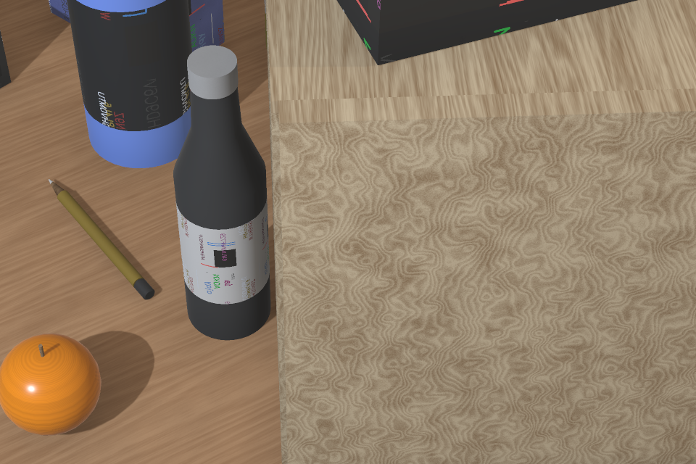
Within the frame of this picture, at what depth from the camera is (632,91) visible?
68.4cm

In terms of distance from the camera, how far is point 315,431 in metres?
0.85

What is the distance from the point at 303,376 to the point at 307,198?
0.15 metres

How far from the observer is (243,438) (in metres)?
0.93

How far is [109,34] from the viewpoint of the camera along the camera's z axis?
100.5 centimetres

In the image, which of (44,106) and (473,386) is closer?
(473,386)

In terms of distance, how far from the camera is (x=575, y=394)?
0.84 m

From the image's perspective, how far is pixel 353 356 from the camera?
2.626 feet

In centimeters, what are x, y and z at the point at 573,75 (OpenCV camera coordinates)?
(11.1, -7.8, 69.2)

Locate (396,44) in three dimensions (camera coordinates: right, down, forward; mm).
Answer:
(24, -92, 688)

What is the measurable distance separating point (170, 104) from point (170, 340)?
0.19 metres

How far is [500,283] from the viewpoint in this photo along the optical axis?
2.496ft

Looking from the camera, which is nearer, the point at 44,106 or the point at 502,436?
the point at 502,436

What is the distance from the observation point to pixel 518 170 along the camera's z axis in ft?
2.29

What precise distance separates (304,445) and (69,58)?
47.9 centimetres

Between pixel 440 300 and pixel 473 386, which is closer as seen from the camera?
pixel 440 300

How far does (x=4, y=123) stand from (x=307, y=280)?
1.565 feet
